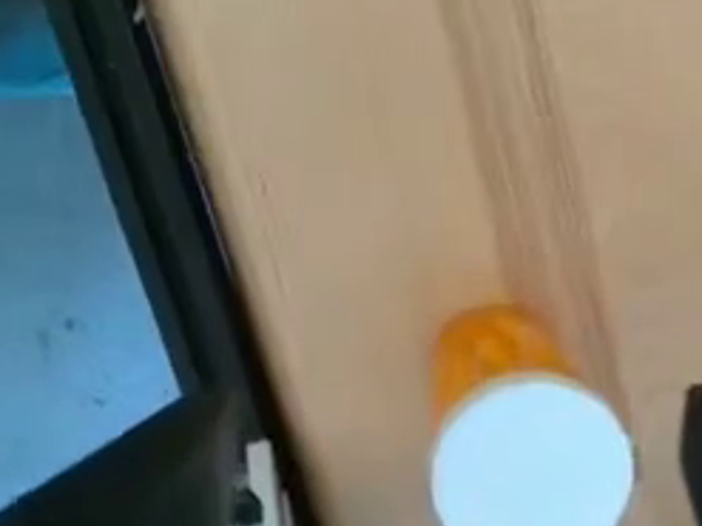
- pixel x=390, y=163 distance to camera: 25.8 centimetres
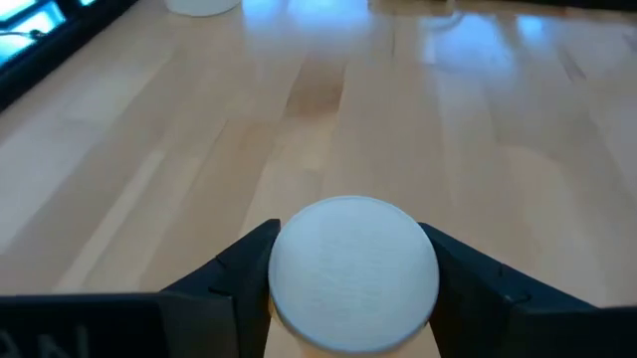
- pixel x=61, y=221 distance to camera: 21.7 centimetres
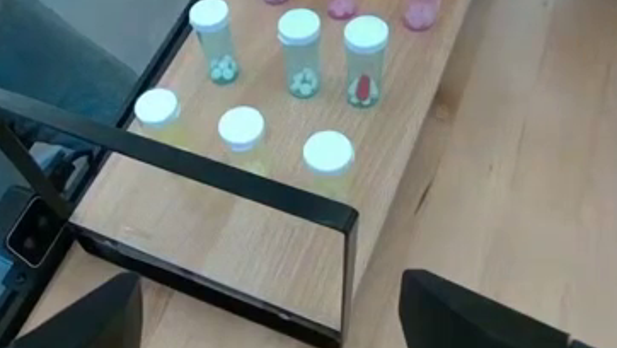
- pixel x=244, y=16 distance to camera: 45.7 centimetres
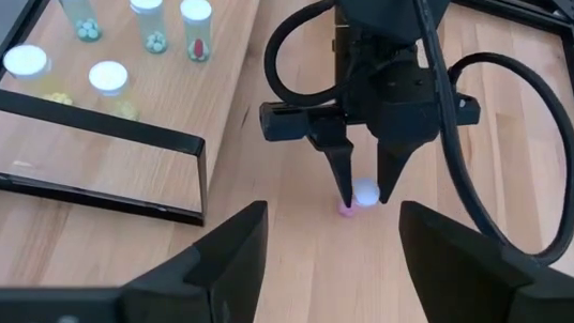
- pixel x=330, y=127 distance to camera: 27.2 centimetres
